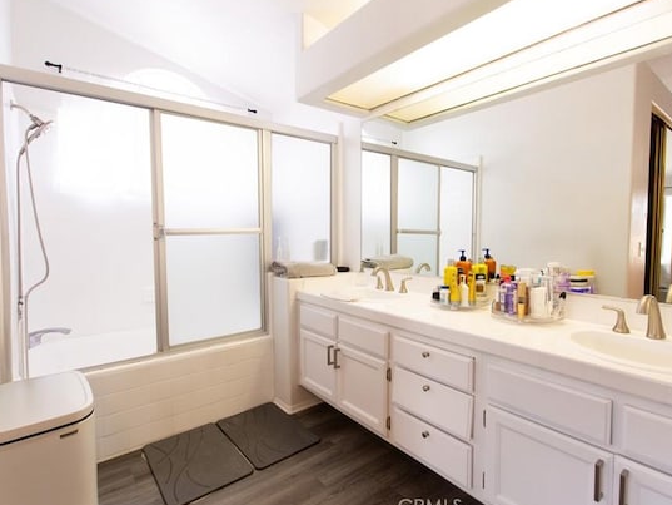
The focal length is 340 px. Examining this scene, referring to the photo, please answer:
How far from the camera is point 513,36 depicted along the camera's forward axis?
4.77ft

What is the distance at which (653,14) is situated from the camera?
1185 mm

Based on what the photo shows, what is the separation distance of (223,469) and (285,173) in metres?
1.98

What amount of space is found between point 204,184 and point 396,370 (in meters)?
1.70

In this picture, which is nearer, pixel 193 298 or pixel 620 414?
pixel 620 414

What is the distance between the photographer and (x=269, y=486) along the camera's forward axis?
5.82 ft

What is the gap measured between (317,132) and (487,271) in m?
1.70

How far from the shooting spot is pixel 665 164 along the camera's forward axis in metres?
1.28

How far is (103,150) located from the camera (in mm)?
2864

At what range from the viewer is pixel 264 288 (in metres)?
2.61

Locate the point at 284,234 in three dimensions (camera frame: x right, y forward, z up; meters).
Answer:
(-0.40, 2.73, 0.14)

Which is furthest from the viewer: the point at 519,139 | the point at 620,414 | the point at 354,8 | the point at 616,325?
the point at 354,8

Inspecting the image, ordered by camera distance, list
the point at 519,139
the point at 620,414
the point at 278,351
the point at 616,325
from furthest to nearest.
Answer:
the point at 278,351
the point at 519,139
the point at 616,325
the point at 620,414

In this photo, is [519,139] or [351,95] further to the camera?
[351,95]

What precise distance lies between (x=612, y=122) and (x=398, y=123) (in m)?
1.22

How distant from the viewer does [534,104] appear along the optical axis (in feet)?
5.35

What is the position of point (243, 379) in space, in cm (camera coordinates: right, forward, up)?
(-65, 248, -90)

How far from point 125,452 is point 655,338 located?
2.66 meters

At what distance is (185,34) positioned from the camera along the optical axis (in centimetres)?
278

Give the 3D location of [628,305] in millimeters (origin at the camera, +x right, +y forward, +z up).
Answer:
(1187, 1344, -212)

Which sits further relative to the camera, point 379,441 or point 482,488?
point 379,441

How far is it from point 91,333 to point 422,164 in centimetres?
297

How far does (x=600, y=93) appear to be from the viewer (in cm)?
142
